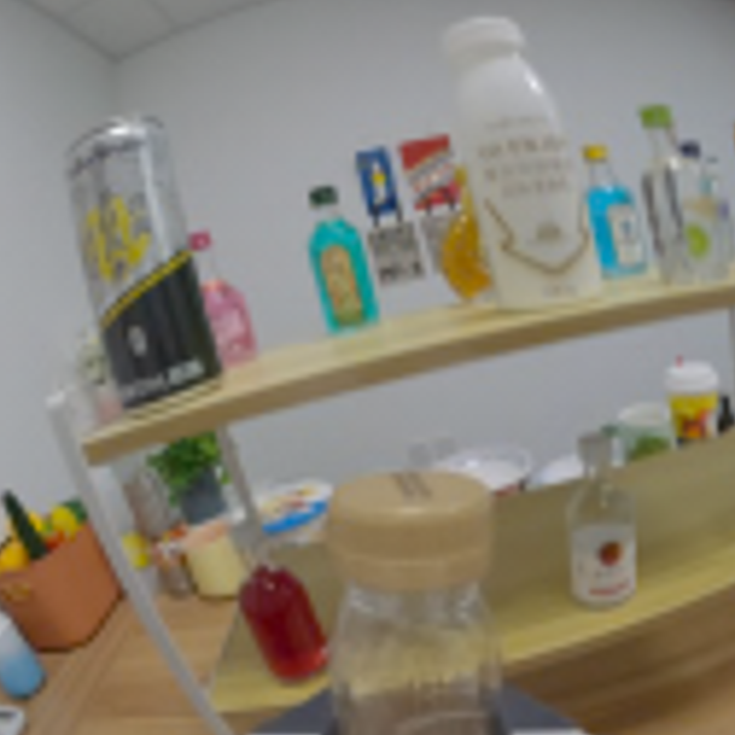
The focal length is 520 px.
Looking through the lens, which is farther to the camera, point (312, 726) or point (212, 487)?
point (212, 487)

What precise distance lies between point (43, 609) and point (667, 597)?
0.75 meters

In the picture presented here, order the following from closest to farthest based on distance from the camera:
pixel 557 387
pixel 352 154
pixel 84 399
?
pixel 84 399 → pixel 352 154 → pixel 557 387

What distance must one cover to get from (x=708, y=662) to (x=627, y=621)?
0.21 meters

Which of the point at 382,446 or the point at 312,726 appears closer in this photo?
the point at 312,726

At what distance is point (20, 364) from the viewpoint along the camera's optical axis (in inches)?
43.29

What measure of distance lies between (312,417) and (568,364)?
1.12 meters

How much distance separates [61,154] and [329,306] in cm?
168.7

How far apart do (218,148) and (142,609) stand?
209.0 centimetres

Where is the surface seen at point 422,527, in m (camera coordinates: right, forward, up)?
(0.009, 0.082, -0.027)

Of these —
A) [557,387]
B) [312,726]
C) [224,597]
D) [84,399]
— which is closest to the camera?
[312,726]

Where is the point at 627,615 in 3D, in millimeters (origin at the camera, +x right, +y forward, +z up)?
(142, 229, -132)

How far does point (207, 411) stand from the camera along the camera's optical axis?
0.20 m

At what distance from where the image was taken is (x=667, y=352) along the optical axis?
2049 millimetres

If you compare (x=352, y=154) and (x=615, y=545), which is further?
(x=352, y=154)

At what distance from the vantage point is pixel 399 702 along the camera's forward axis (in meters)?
0.08

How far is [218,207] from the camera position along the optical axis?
199.0 cm

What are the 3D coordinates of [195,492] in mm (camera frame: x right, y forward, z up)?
(-516, 1421, -358)

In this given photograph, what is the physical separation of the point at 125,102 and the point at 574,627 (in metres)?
2.50

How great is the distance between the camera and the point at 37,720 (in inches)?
16.53

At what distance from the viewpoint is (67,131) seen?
4.793 ft

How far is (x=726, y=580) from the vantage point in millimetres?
222

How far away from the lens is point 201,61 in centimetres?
188.0
